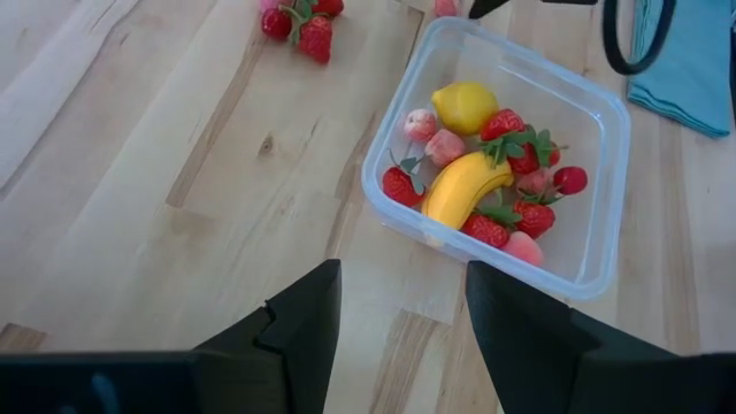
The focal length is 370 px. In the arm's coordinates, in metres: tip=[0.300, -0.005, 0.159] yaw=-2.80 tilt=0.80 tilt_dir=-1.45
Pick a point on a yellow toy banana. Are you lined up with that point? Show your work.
Yellow toy banana: at (462, 188)
Where the gripper would land, going straight down: (335, 333)
Offset right in the image ≈ 0.082 m
Offset up in the image ≈ 0.097 m
Image right, in the arm's axes = (cos(yaw), sin(yaw)) = (cos(-2.80), sin(-2.80)) = (-0.942, -0.335)
Image up, in the arm's axes = (-sin(yaw), cos(yaw)) = (0.335, -0.942)
Move = offset right × image right + offset up × image up = 0.082 × (-0.942, -0.335) + 0.097 × (0.335, -0.942) = (-0.045, -0.119) m
New position = tip + move = (0.300, -0.005) + (-0.045, -0.119) = (0.255, -0.124) m
Length of the move = √((-0.045)² + (-0.119)²) = 0.127 m
Lined up (within 0.02 m)? 0.127 ≥ 0.02, so no
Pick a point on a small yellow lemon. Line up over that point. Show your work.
Small yellow lemon: at (462, 106)
Where the gripper would land, going straight down: (335, 333)
Offset right in the image ≈ 0.086 m
Offset up in the image ≈ 0.166 m
Image right, in the arm's axes = (cos(yaw), sin(yaw)) = (cos(-2.80), sin(-2.80)) = (-0.942, -0.335)
Image up, in the arm's axes = (-sin(yaw), cos(yaw)) = (0.335, -0.942)
Move = offset right × image right + offset up × image up = 0.086 × (-0.942, -0.335) + 0.166 × (0.335, -0.942) = (-0.025, -0.185) m
New position = tip + move = (0.300, -0.005) + (-0.025, -0.185) = (0.275, -0.190) m
Length of the move = √((-0.025)² + (-0.185)²) = 0.187 m
Lined up to begin with (within 0.02 m)? 0.187 ≥ 0.02, so no
